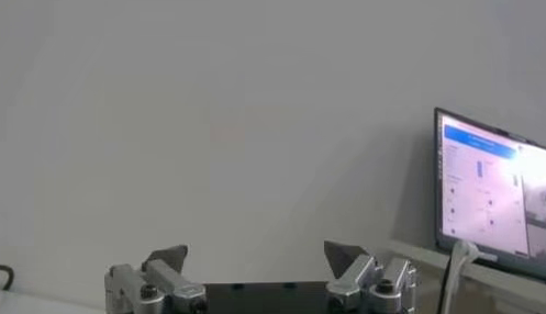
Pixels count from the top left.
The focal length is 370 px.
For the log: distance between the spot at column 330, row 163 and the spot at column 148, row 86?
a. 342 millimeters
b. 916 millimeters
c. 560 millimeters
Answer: a
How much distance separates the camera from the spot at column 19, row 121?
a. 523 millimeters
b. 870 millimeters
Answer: a
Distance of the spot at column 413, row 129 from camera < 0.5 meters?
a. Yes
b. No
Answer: b
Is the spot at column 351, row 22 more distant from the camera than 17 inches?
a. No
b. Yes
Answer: b
